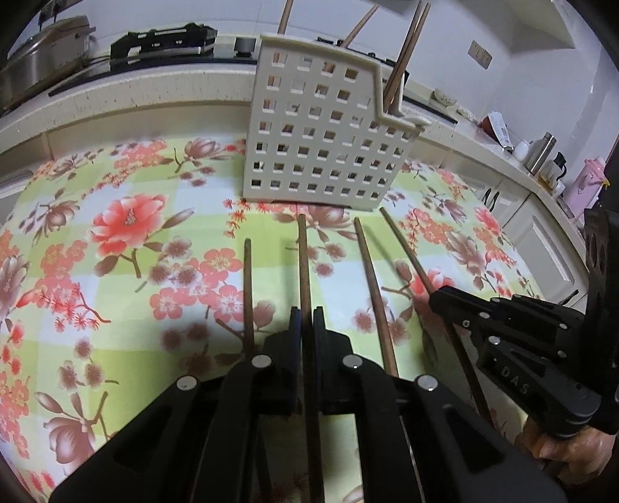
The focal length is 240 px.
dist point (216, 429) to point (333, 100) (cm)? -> About 19.0 cm
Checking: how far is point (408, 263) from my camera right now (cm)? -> About 22.0 cm
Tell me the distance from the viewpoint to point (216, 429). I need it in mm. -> About 46 mm
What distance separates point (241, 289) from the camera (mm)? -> About 160 mm
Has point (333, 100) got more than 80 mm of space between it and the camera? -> Yes
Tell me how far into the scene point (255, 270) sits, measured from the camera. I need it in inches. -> About 6.8 in
